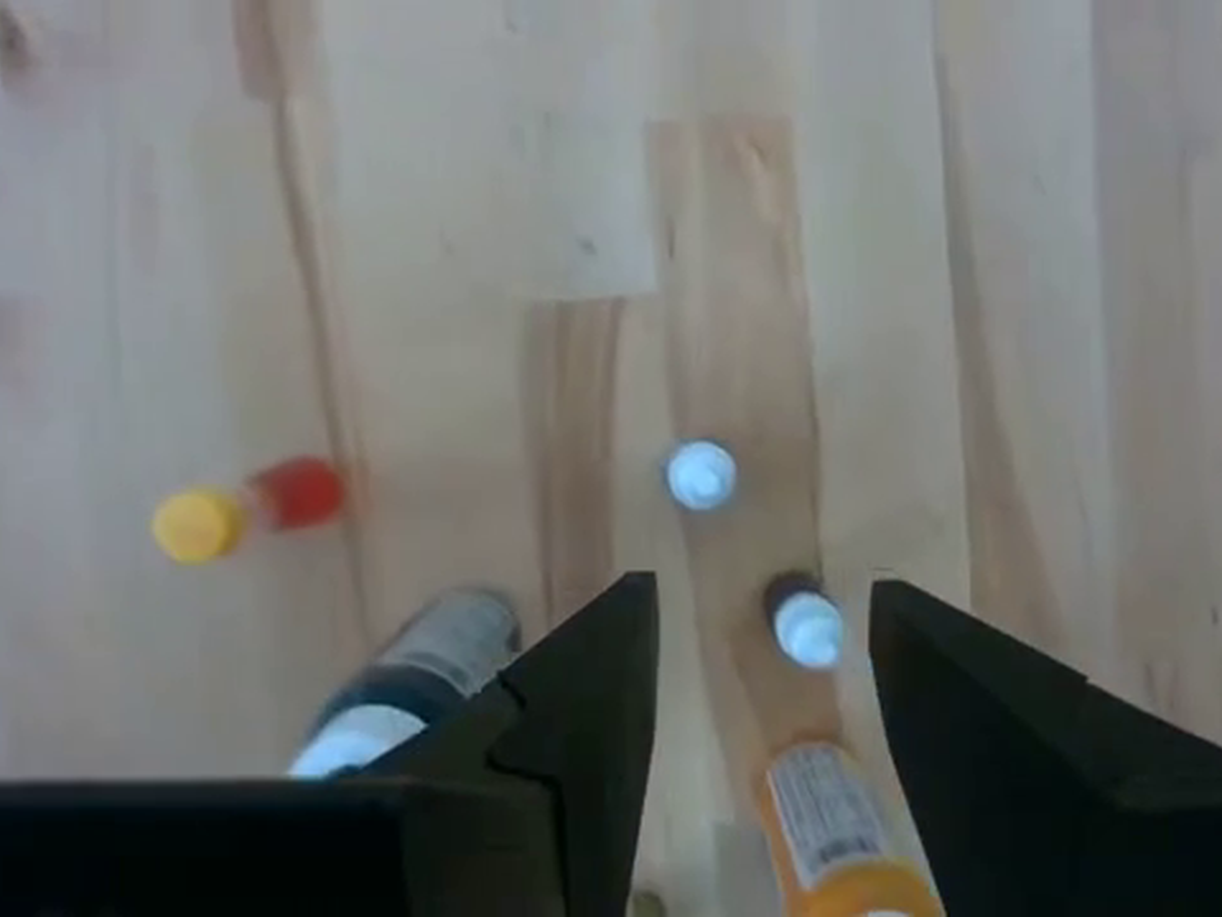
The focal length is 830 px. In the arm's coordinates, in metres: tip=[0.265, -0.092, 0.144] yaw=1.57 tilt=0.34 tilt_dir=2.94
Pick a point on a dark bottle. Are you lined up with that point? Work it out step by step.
Dark bottle: pixel (413, 668)
Going straight down, the gripper lands at: (695, 524)
Offset right in the image ≈ -0.067 m
Offset up in the image ≈ -0.027 m
Image right, in the arm's axes = (cos(yaw), sin(yaw)) = (cos(1.57), sin(1.57)) = (0.001, 1.000)
Image up, in the arm's axes = (-sin(yaw), cos(yaw)) = (-1.000, 0.001)
Move = offset right × image right + offset up × image up = -0.067 × (0.001, 1.000) + (-0.027) × (-1.000, 0.001) = (0.027, -0.067) m
Goal = tip + move = (0.265, -0.092) + (0.027, -0.067) = (0.292, -0.159) m
Length of the move = √(0.027² + (-0.067)²) = 0.072 m
Lined up (within 0.02 m)? 0.072 ≥ 0.02, so no
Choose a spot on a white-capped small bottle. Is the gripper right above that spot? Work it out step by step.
White-capped small bottle: pixel (808, 627)
Going straight down, the gripper lands at: (695, 524)
Offset right in the image ≈ 0.027 m
Offset up in the image ≈ -0.025 m
Image right, in the arm's axes = (cos(yaw), sin(yaw)) = (cos(1.57), sin(1.57)) = (0.001, 1.000)
Image up, in the arm's axes = (-sin(yaw), cos(yaw)) = (-1.000, 0.001)
Move = offset right × image right + offset up × image up = 0.027 × (0.001, 1.000) + (-0.025) × (-1.000, 0.001) = (0.025, 0.027) m
Goal = tip + move = (0.265, -0.092) + (0.025, 0.027) = (0.290, -0.065) m
Length of the move = √(0.025² + 0.027²) = 0.037 m
Lined up (within 0.02 m)? 0.037 ≥ 0.02, so no
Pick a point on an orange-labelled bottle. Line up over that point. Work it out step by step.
Orange-labelled bottle: pixel (831, 829)
Going straight down, the gripper lands at: (695, 524)
Offset right in the image ≈ 0.031 m
Offset up in the image ≈ -0.074 m
Image right, in the arm's axes = (cos(yaw), sin(yaw)) = (cos(1.57), sin(1.57)) = (0.001, 1.000)
Image up, in the arm's axes = (-sin(yaw), cos(yaw)) = (-1.000, 0.001)
Move = offset right × image right + offset up × image up = 0.031 × (0.001, 1.000) + (-0.074) × (-1.000, 0.001) = (0.074, 0.031) m
Goal = tip + move = (0.265, -0.092) + (0.074, 0.031) = (0.339, -0.061) m
Length of the move = √(0.074² + 0.031²) = 0.080 m
Lined up to begin with (within 0.02 m)? 0.080 ≥ 0.02, so no
